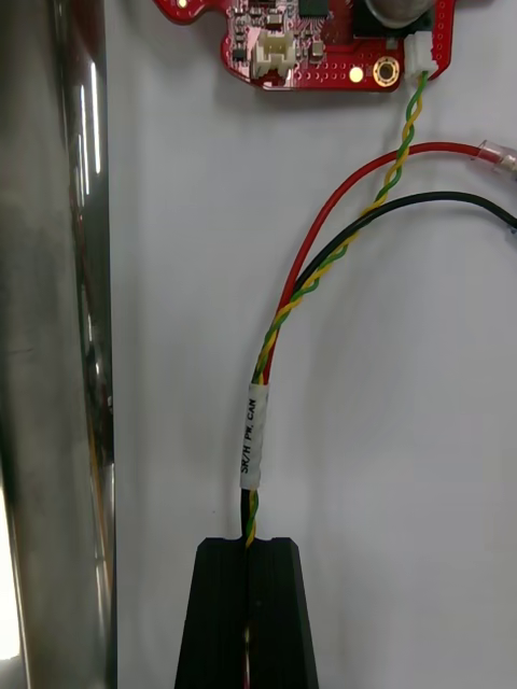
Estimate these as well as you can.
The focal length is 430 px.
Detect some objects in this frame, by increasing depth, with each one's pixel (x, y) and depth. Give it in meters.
- red circuit board: [330, 54], 0.092 m
- shiny metal tube: [58, 624], 0.112 m

